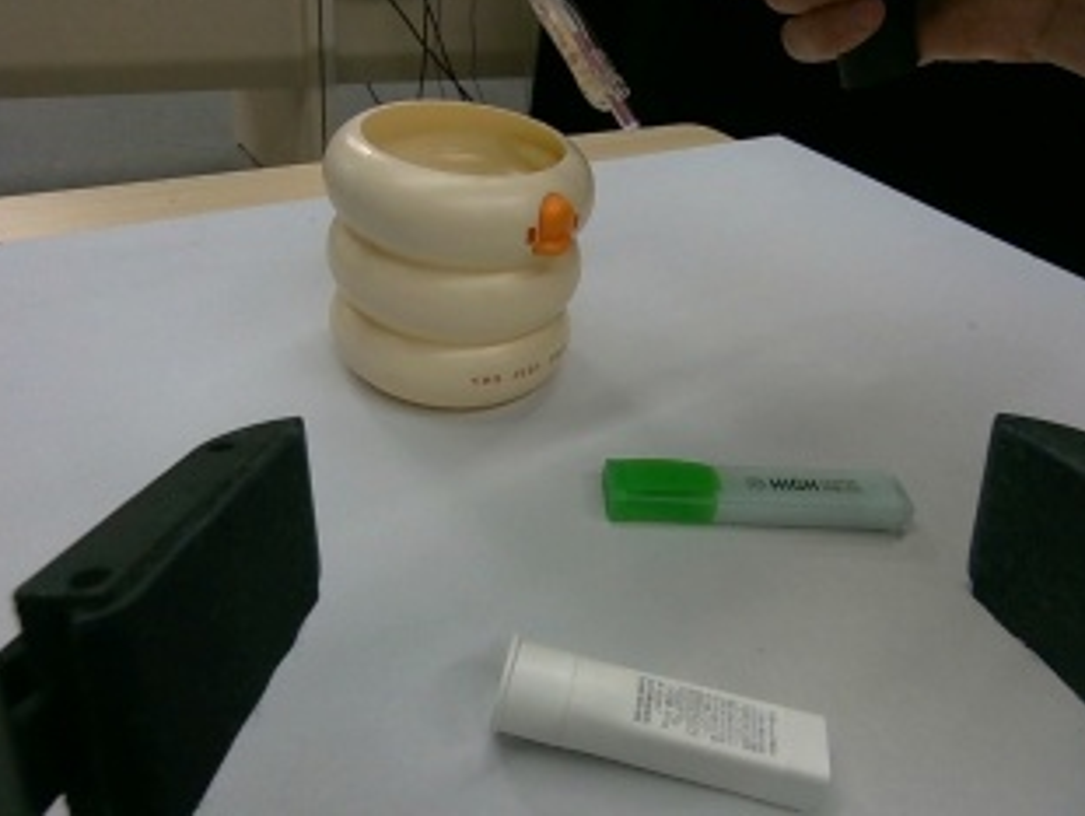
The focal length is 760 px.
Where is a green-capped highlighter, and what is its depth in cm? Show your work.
Pixel: (659, 492)
Endpoints: (603, 488), (907, 500)
Apparent size = sqrt((907 - 603)^2 + (500 - 488)^2) = 304 px
Real size: about 11.9 cm
Depth = focal length * real size / apparent size = 760 * 11.9 / 304 = 29.8 cm
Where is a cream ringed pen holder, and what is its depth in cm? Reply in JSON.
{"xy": [456, 180], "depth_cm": 25.7}
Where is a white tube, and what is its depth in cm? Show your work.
Pixel: (715, 737)
Endpoints: (500, 683), (826, 767)
Apparent size = sqrt((826 - 500)^2 + (767 - 683)^2) = 337 px
Real size: about 8.7 cm
Depth = focal length * real size / apparent size = 760 * 8.7 / 337 = 19.6 cm
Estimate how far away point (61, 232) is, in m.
0.373
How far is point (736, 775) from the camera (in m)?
0.195
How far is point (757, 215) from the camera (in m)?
0.547
